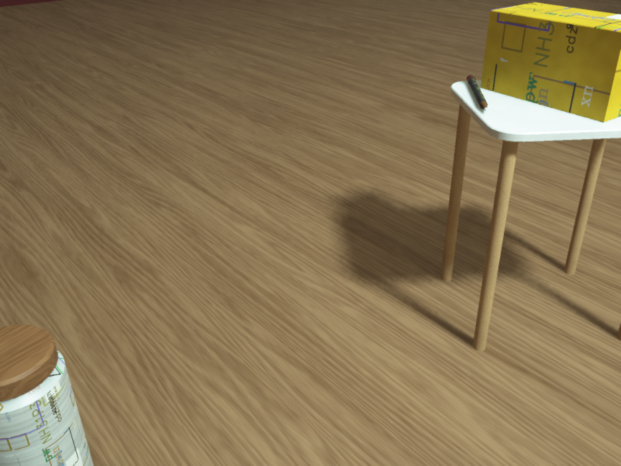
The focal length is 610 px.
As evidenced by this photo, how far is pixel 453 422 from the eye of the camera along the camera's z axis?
1.710 ft

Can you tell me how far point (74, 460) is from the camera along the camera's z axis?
1.354 ft

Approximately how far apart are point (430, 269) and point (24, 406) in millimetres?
488

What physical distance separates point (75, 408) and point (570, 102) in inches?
17.98

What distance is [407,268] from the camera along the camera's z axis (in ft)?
2.41

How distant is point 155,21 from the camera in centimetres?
218.0

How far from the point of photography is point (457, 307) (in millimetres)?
663

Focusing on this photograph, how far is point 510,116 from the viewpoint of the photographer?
1.695 feet

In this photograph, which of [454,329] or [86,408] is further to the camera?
[454,329]

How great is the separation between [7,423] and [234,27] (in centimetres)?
187.7

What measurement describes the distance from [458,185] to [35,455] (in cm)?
46.5

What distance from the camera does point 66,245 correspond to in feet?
2.61

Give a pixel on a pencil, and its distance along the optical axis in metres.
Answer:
[477,92], 0.551 metres

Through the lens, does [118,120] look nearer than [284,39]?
Yes

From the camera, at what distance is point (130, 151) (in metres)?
1.08

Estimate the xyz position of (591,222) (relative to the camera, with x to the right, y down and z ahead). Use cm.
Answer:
(38.2, -1.4, 82.7)

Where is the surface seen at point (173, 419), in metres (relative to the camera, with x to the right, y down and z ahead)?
(-0.119, 0.163, 0.529)

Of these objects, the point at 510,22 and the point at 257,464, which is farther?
the point at 510,22
